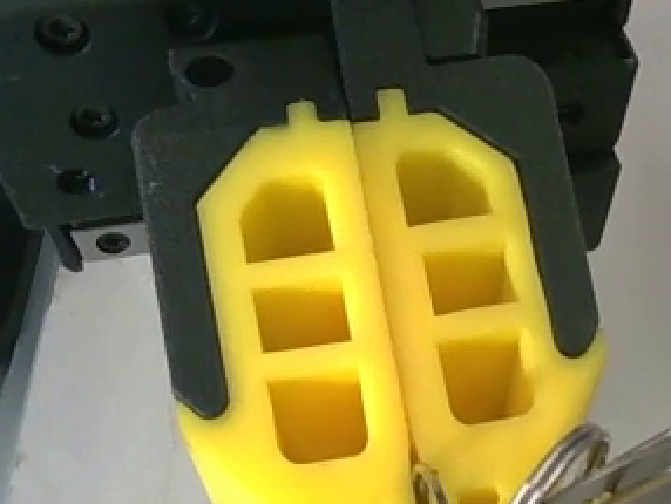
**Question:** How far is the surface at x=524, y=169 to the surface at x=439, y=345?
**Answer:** 2.5 cm

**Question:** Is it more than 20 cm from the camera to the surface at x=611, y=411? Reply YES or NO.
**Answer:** YES

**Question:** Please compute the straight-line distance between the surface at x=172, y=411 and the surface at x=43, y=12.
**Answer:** 23.6 cm

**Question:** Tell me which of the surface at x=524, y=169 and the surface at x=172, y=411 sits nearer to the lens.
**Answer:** The surface at x=524, y=169

